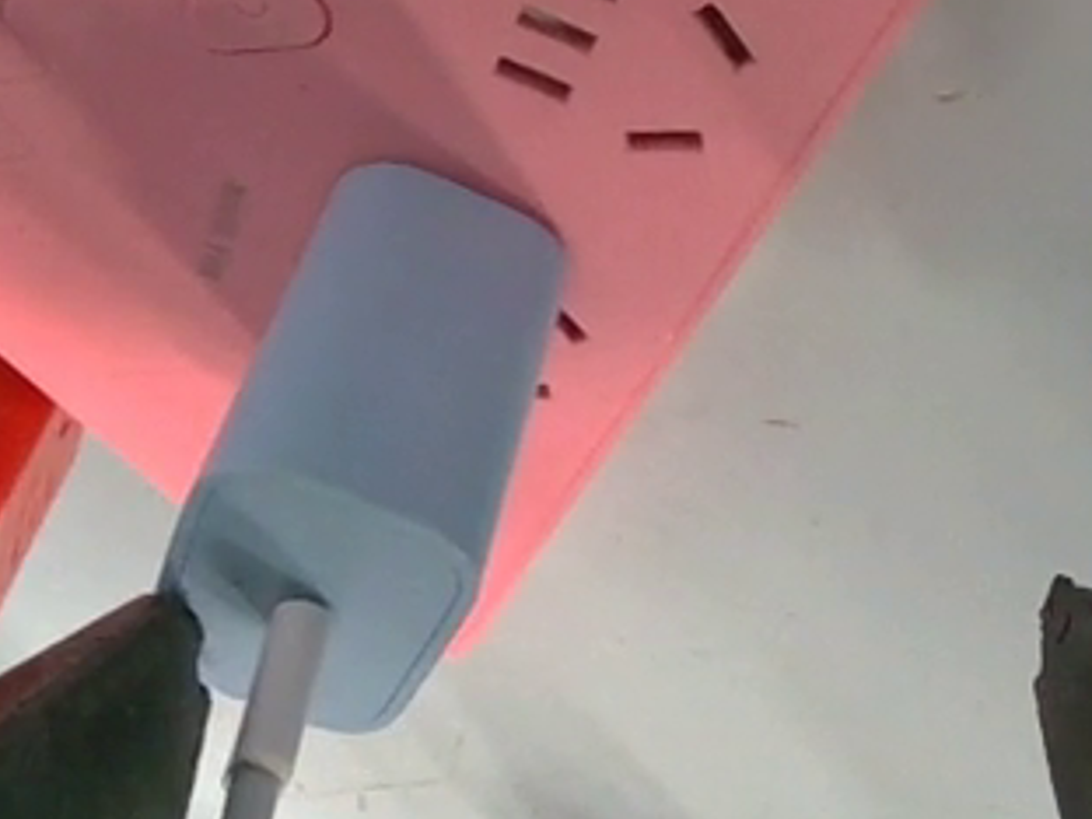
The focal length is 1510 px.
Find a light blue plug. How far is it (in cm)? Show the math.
Position in the image: (348, 491)
Opposite edges: (242, 392), (499, 512)
Size in pixels = sqrt((499 - 242)^2 + (512 - 392)^2) = 284 px
Physical size: about 2.6 cm
Depth = focal length * physical size / size in pixels = 1510 * 2.6 / 284 = 13.8 cm
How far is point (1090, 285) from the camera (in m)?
0.17
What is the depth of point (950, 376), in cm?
19.2
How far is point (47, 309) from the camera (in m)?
0.17
